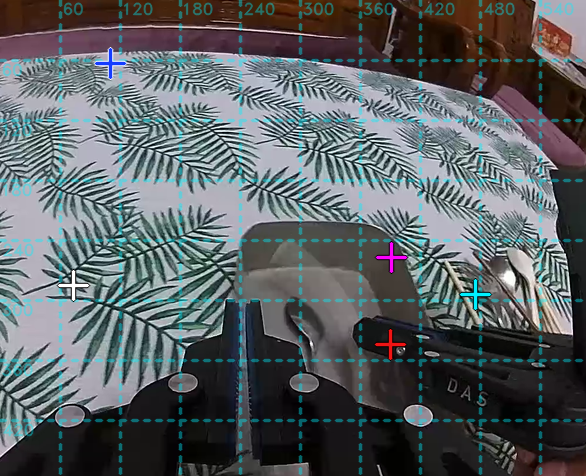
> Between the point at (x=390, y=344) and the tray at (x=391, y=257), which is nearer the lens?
The point at (x=390, y=344)
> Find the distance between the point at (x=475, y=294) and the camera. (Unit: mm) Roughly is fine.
330 mm
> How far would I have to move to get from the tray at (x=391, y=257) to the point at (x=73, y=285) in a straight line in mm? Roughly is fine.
249 mm
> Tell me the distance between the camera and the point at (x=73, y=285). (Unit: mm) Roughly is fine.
244 mm
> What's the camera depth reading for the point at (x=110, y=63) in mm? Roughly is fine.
513 mm
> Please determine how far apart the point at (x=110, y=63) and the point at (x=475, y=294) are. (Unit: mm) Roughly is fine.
634 mm
